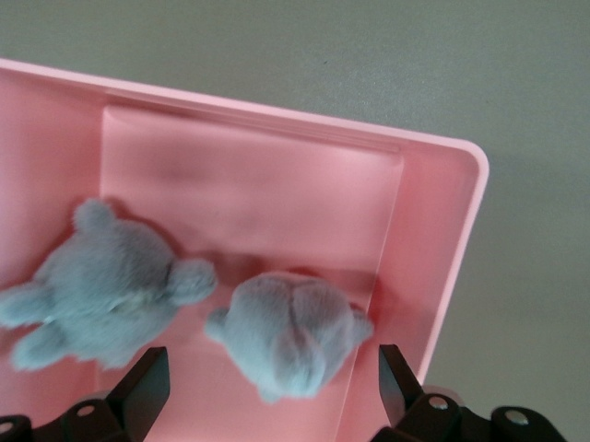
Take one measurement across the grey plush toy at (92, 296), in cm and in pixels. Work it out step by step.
Real size ~ 8.1 cm
Endpoints: (48, 256), (144, 344)
Apparent size = sqrt((144 - 48)**2 + (344 - 256)**2) = 130 px
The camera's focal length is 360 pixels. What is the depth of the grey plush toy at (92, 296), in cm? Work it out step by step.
Distance = focal length * real size / apparent size = 360 * 8.1 / 130 = 22.4 cm
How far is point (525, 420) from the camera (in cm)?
9.2
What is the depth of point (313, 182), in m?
0.259
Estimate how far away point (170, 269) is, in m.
0.239
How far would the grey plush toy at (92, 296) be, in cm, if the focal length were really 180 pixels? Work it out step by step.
Distance = focal length * real size / apparent size = 180 * 8.1 / 130 = 11.2 cm
